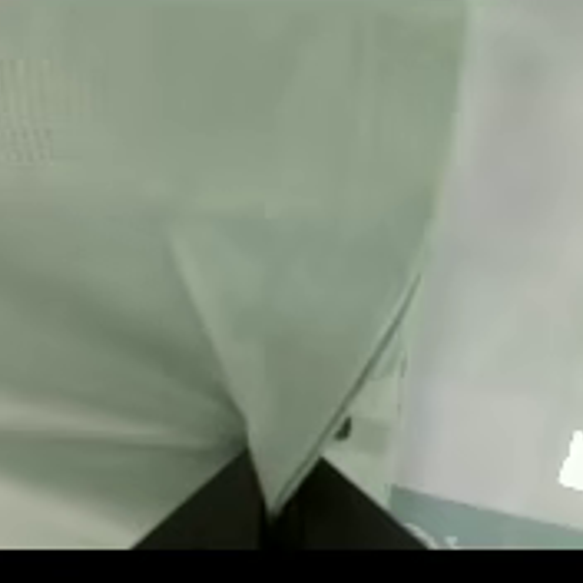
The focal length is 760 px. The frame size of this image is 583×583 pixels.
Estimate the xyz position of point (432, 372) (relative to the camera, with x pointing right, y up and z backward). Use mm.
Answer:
(41, -24, -222)

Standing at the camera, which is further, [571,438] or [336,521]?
[571,438]

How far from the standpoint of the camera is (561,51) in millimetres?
171

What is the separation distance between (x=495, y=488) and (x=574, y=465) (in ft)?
0.083

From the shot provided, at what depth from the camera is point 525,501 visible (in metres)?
0.236

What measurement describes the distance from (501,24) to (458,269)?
0.062m

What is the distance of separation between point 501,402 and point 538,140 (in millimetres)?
78

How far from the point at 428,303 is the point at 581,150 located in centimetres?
5.6

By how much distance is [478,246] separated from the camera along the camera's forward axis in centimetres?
19.9

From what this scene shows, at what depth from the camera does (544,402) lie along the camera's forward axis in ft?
0.710

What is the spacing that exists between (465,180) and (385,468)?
99 mm

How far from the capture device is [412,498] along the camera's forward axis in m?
0.246

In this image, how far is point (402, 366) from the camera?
222 millimetres

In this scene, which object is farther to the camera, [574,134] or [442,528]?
[442,528]

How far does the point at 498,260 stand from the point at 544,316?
0.020 m

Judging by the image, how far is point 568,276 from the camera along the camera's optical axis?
0.642ft

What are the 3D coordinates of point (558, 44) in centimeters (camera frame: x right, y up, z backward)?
(5.8, 5.4, -17.0)

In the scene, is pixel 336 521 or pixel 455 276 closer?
pixel 336 521

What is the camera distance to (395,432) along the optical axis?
23.5 cm

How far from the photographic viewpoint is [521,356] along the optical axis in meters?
0.211

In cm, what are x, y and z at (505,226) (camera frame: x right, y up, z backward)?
(5.4, 1.6, -19.4)
